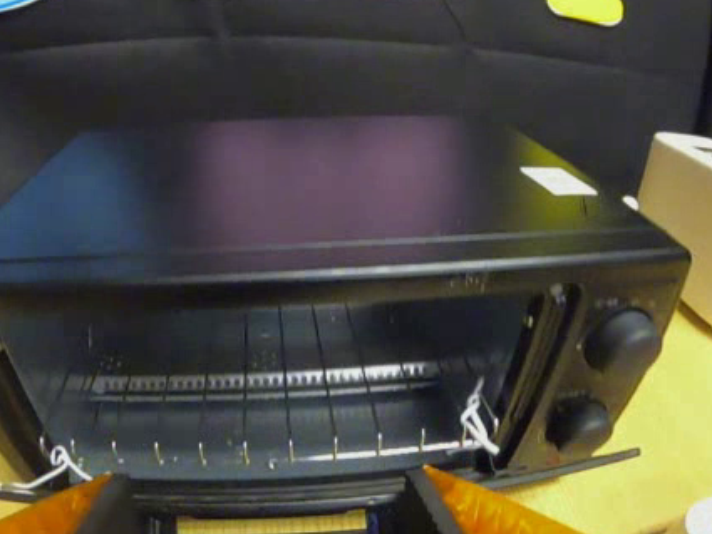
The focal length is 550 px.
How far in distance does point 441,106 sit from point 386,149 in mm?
445

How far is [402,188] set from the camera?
10.06 inches

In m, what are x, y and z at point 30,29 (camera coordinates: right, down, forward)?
(-0.382, -0.338, 0.521)

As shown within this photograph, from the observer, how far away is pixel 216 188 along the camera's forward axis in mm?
249

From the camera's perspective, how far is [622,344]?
22.2 centimetres

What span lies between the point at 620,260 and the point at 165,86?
0.582 metres

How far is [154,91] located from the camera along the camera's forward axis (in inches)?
24.07

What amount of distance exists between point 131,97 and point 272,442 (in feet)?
1.715

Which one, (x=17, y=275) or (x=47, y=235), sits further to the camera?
(x=47, y=235)

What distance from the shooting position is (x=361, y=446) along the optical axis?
0.999ft

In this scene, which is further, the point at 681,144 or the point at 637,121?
the point at 637,121

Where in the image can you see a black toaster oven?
(319,310)

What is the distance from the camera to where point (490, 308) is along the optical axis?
289 mm

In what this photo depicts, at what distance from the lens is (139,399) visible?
0.317 metres

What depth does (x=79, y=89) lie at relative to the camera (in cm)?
58.2

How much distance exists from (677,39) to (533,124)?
36.7 centimetres

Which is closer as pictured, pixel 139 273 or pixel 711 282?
pixel 139 273

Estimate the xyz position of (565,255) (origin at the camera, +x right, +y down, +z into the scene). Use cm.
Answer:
(8.4, -0.5, 20.7)

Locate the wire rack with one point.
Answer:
(268, 394)
